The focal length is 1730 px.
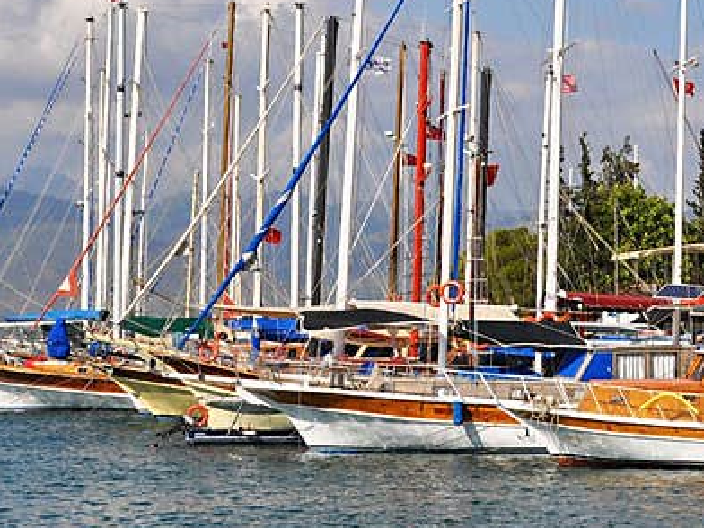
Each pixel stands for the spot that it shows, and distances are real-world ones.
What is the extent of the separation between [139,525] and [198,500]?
5051 millimetres

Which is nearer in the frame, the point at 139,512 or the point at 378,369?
the point at 139,512

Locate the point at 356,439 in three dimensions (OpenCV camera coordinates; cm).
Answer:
(14, 605, 6010)

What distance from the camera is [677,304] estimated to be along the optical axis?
216ft

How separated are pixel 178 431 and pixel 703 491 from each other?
2834cm

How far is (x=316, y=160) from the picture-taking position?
75246 millimetres

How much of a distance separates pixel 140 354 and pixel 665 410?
30.0 metres

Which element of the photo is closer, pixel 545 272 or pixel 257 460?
pixel 257 460

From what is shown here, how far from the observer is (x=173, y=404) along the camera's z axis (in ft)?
256

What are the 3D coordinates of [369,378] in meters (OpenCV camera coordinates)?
(0.59, 3.99, 60.74)

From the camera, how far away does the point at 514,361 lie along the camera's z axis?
212 ft

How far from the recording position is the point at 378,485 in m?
52.0

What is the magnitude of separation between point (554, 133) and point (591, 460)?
18.5 m

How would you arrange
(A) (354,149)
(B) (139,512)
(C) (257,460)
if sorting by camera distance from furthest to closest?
(A) (354,149) → (C) (257,460) → (B) (139,512)

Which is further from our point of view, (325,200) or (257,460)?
(325,200)

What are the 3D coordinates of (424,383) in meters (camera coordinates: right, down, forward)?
(2.54, 4.18, 60.89)

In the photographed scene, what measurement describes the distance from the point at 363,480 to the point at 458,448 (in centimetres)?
747

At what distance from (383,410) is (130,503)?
1225cm

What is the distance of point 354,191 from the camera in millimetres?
71869

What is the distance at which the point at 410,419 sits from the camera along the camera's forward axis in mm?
59634

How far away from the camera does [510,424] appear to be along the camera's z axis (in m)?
59.8

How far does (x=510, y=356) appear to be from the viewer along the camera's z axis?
212 ft

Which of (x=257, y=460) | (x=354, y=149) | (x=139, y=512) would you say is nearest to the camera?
(x=139, y=512)
